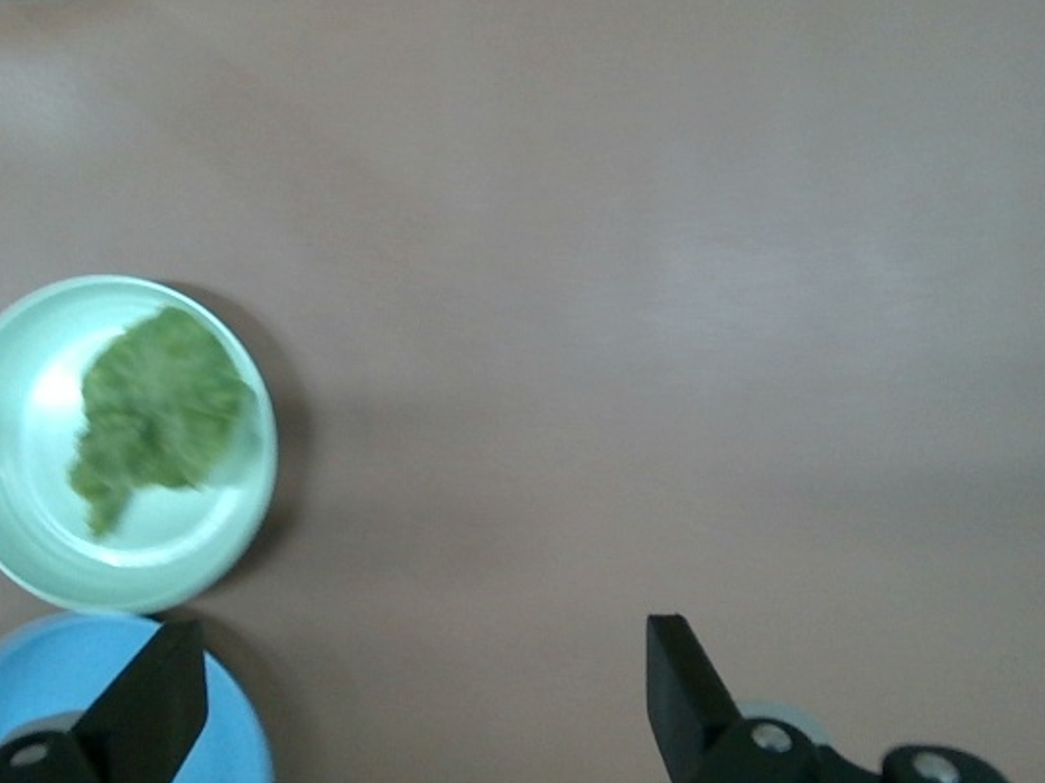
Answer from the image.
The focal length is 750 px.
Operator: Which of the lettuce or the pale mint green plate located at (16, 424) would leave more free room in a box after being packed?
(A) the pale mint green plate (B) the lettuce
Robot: (B)
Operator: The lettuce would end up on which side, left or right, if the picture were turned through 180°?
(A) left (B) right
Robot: (B)
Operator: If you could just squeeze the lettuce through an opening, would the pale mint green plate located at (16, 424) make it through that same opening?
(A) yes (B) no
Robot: (B)
